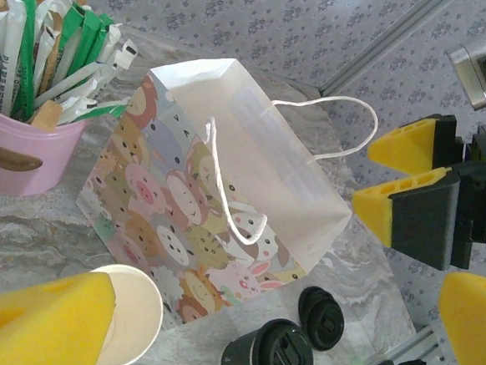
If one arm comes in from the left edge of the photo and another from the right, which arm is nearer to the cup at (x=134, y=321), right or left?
left

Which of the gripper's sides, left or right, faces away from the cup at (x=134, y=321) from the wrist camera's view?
right

